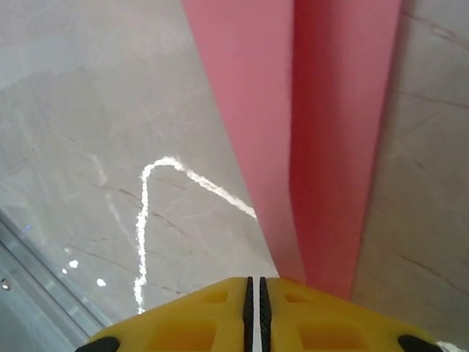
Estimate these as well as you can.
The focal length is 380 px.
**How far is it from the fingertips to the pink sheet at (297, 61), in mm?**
Around 57mm to the pink sheet at (297, 61).

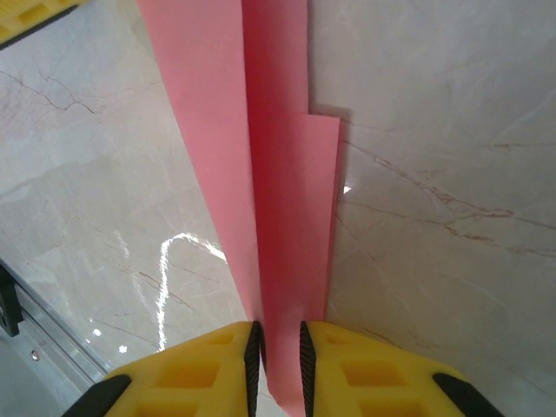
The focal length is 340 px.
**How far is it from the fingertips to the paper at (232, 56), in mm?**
Around 73mm to the paper at (232, 56).

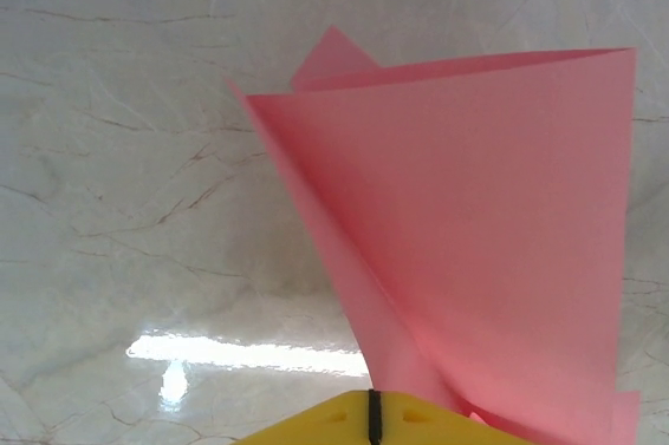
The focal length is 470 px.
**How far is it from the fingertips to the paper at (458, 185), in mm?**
Around 64mm to the paper at (458, 185).

